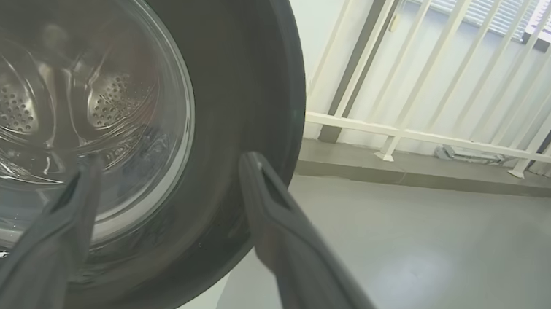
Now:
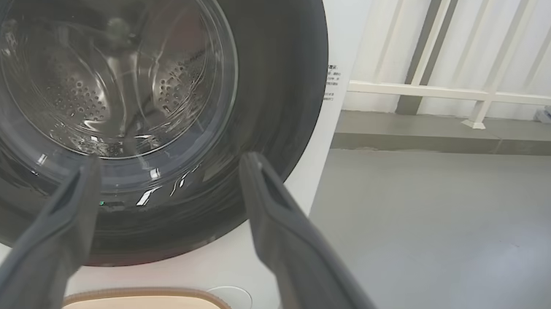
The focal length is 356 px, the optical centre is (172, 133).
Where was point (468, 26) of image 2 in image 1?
[387, 67]
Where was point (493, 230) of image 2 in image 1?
[396, 259]
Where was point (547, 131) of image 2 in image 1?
[443, 166]
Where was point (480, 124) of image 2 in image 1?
[389, 156]
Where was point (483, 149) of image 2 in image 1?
[390, 179]
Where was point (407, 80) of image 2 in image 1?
[330, 111]
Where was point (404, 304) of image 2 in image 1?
out of view
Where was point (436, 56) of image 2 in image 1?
[357, 91]
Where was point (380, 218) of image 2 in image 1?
hidden
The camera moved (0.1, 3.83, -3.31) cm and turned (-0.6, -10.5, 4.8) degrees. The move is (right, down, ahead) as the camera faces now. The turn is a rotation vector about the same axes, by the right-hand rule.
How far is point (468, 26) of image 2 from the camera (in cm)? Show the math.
Match in image 1: (387, 67)
Lens distortion: too large to triangulate
Depth by eye ≈ 155.5 cm
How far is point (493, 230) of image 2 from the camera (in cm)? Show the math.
Match in image 1: (396, 259)
Lens distortion: too large to triangulate
Depth by eye ≈ 103.1 cm
